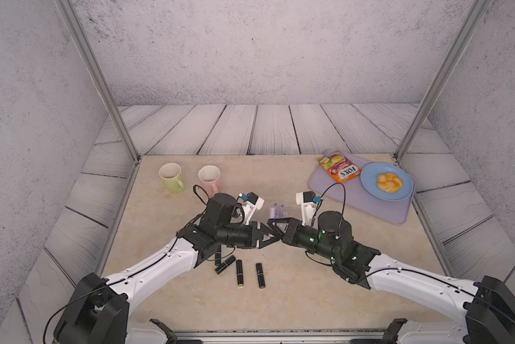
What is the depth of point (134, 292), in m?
0.45
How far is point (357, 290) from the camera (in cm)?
86.0
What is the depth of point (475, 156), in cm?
85.3
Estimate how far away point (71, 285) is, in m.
0.84
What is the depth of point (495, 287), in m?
0.45
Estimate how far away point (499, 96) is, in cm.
77.1
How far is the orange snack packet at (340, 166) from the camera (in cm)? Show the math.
Edges: (329, 153), (352, 179)
Real size ≈ 14.4 cm
Size in the image = √((352 - 329)² + (179 - 153)²) = 35 px
Focal length ≈ 280 px
Distance = focal length × real size / size in the image = 280 × 14.4 / 35 = 115.2 cm
